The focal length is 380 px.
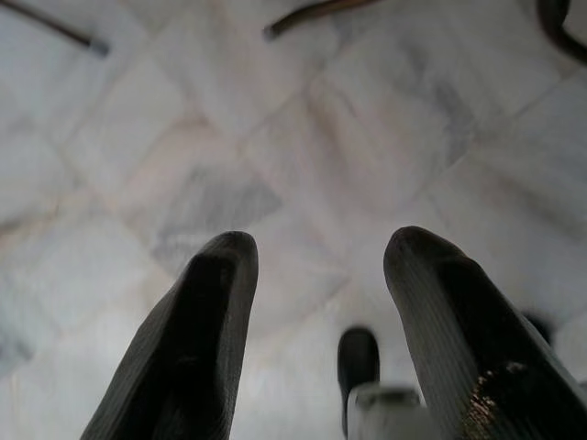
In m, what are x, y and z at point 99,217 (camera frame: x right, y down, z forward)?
(-0.381, -0.004, 0.722)

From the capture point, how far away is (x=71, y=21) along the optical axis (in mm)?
821

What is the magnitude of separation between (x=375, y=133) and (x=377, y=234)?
18.2 cm

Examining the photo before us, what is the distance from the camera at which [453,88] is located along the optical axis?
2.300ft

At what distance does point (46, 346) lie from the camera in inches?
27.41

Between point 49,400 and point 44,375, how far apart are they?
0.045m

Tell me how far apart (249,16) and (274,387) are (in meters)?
0.712

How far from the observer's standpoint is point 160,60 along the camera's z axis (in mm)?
786

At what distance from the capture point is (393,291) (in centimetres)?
9.9

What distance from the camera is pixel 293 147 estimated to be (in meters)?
0.682

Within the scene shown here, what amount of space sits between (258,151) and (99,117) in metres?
0.369

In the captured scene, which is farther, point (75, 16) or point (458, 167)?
point (75, 16)

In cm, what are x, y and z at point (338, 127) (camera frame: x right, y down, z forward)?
(7.6, -16.7, 68.0)

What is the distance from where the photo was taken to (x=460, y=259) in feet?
0.254

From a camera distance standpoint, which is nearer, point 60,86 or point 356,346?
point 356,346

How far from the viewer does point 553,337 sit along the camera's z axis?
0.609 meters

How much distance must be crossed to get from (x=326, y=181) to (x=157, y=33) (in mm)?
500

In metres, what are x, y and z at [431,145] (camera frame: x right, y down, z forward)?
(0.239, -0.132, 0.664)

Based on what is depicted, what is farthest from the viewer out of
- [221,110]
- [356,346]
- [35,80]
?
[35,80]

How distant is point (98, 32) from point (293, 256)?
65.6 centimetres

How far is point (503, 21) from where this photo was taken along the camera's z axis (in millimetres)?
770

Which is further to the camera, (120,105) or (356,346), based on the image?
(120,105)

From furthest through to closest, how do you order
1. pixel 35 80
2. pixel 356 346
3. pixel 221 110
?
1. pixel 35 80
2. pixel 221 110
3. pixel 356 346
